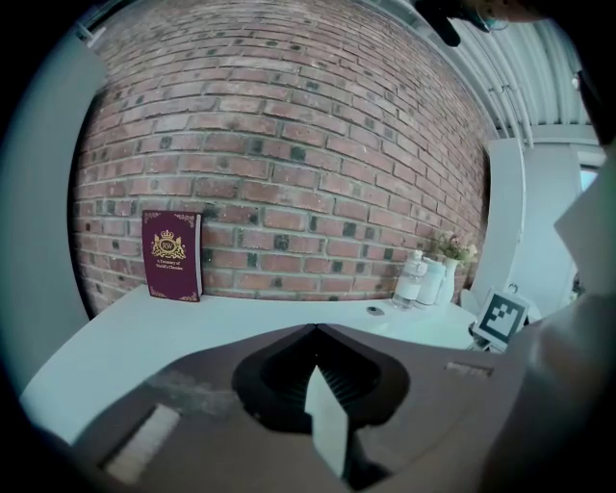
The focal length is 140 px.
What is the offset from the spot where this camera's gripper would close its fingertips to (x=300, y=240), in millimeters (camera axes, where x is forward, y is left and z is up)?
(276, 36, 78)

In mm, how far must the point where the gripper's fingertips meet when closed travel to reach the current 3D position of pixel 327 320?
275

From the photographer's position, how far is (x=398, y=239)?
0.48m

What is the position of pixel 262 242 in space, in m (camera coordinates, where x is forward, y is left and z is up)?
(0.360, 0.126, 0.018)

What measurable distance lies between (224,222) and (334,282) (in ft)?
1.16

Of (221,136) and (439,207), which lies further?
(439,207)

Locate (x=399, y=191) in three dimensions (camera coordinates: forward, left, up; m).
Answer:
(0.432, -0.303, 0.200)

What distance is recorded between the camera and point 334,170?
1.193ft

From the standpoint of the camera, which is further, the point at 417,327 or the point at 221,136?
the point at 417,327

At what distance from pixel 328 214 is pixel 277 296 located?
0.902 feet

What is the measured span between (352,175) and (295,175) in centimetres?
16.3

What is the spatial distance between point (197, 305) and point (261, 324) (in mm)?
171

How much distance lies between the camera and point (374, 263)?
470 millimetres

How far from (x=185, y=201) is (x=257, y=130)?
253 millimetres

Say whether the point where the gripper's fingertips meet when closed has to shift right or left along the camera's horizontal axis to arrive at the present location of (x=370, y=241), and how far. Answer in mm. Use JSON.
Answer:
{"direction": "right", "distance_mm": 180}

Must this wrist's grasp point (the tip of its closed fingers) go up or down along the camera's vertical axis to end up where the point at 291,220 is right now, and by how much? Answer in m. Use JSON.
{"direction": "up", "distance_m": 0.127}

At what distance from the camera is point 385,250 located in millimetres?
471

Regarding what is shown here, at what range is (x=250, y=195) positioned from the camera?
32.7cm

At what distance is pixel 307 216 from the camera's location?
37.6 cm

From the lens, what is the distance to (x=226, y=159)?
290 millimetres

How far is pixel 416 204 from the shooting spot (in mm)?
465

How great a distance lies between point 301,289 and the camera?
0.42 metres

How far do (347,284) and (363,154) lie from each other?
1.340ft

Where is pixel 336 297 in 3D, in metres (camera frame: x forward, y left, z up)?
(0.459, -0.082, -0.157)

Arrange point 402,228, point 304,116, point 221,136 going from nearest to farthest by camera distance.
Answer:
point 221,136 → point 304,116 → point 402,228

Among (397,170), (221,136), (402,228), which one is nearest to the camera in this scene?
(221,136)

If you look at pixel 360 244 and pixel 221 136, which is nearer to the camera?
pixel 221 136
